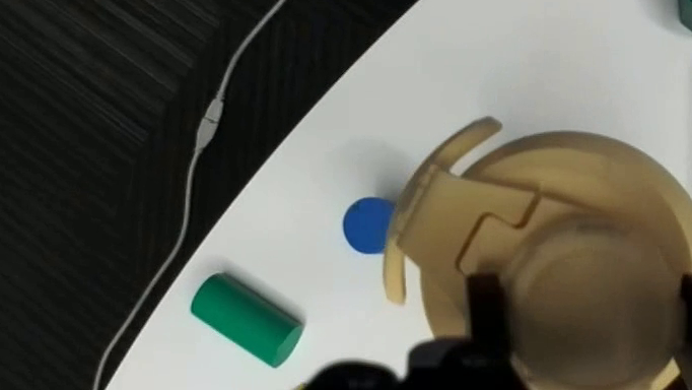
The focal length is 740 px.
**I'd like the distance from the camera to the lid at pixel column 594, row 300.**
roughly 15.2 centimeters

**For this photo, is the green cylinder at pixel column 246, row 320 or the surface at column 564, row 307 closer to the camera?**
the surface at column 564, row 307

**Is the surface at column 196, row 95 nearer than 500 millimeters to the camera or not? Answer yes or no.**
no

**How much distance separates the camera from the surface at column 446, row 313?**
roughly 17.8 centimeters

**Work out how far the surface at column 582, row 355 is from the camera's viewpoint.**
roughly 15.2 centimeters

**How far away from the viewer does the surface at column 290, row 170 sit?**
roughly 44.1 centimeters

